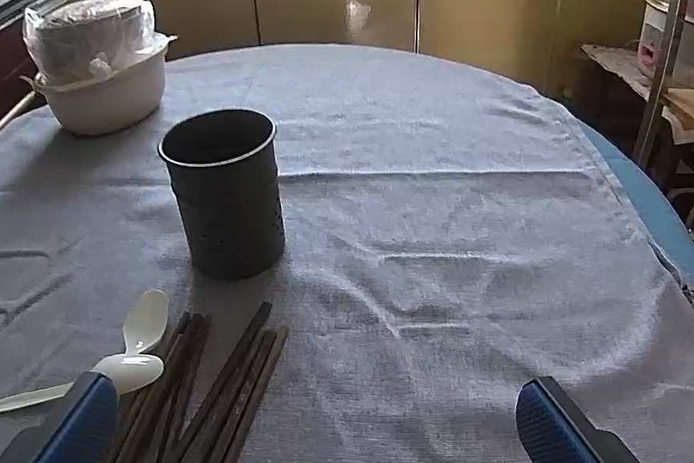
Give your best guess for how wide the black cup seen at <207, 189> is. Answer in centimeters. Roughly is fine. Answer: 7 cm, roughly.
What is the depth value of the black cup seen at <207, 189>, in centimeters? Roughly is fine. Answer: About 30 cm from the camera.
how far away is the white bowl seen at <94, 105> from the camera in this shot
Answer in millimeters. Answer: Depth: 511 mm.
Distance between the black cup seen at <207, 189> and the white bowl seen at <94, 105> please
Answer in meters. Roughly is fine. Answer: Looks like 0.31 m.
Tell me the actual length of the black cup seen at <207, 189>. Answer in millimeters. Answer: around 125 mm
